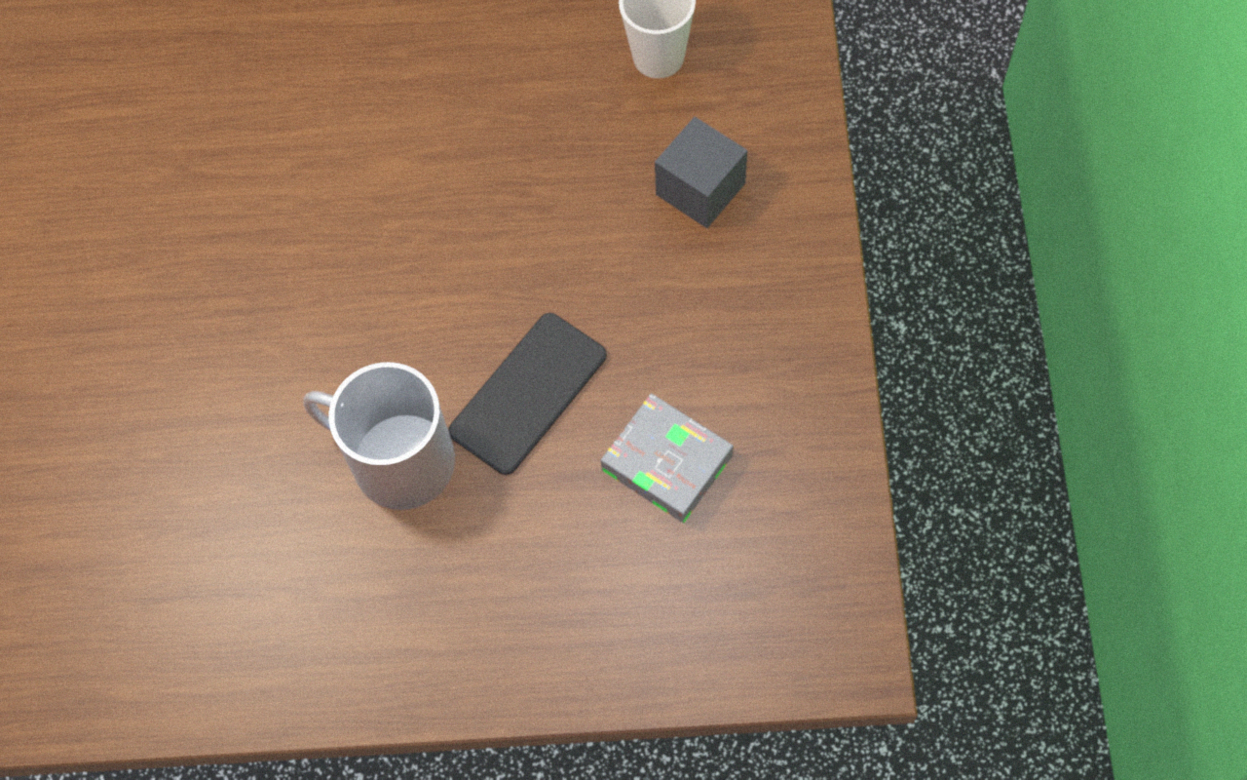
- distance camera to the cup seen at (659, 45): 1.57 m
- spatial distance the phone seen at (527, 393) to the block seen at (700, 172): 0.24 m
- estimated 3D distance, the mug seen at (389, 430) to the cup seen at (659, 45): 0.42 m
